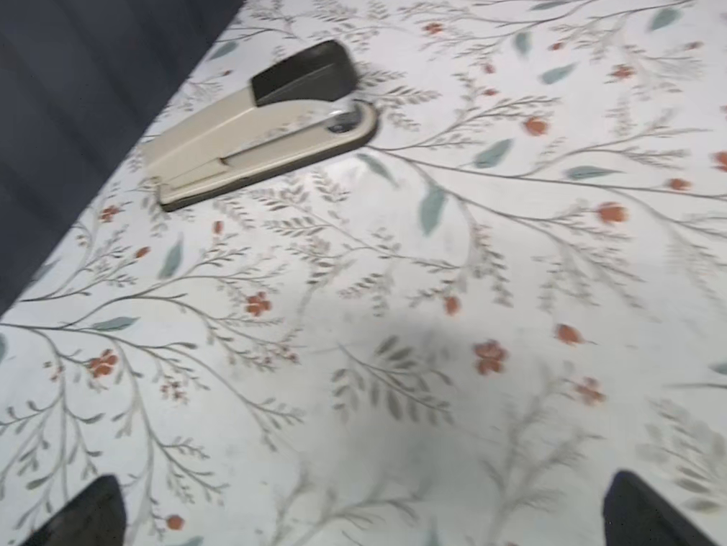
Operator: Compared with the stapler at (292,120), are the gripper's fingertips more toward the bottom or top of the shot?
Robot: bottom
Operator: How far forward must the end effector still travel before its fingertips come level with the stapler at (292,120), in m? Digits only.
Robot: 0.24
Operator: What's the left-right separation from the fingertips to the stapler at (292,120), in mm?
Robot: 40 left
